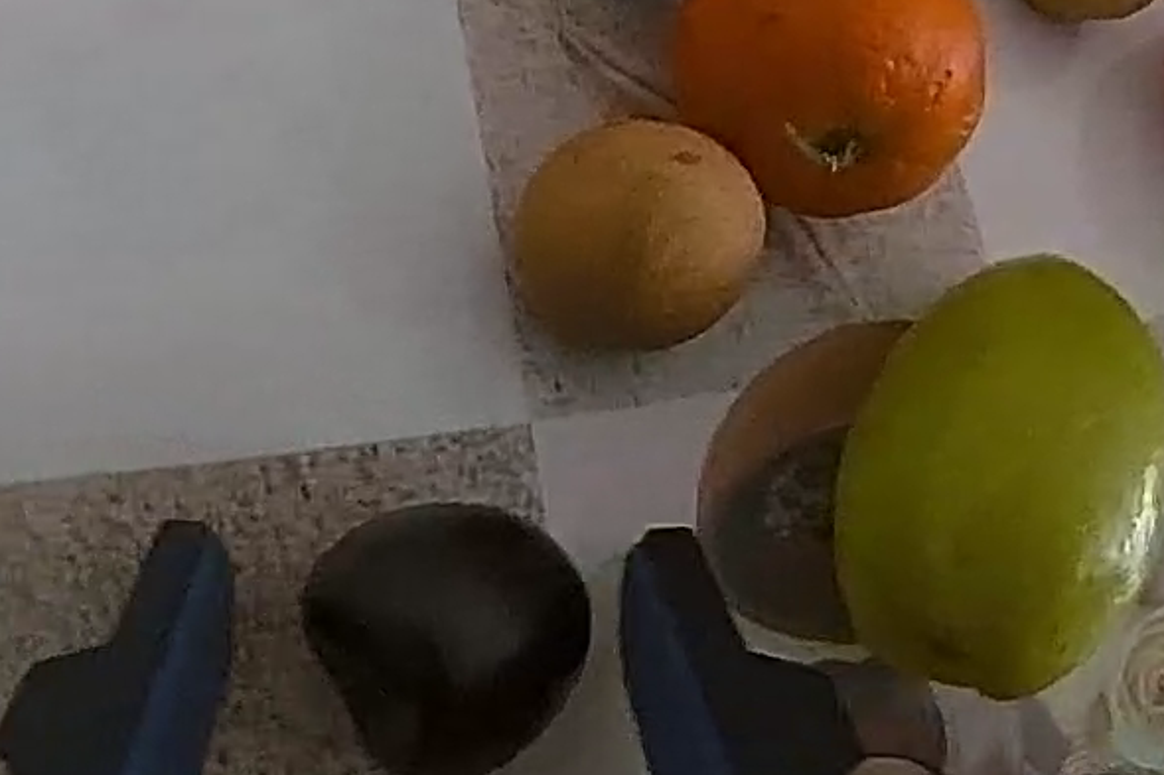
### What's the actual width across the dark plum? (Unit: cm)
2.7cm

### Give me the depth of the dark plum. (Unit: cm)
11.0cm

